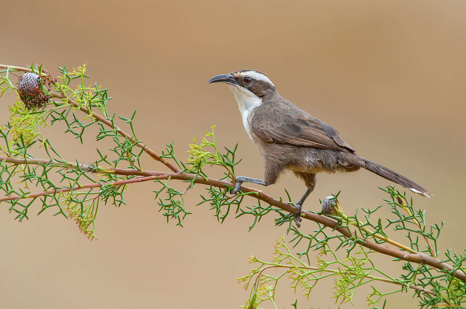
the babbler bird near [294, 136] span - 19.0 cm
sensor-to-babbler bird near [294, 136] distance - 31.7 cm
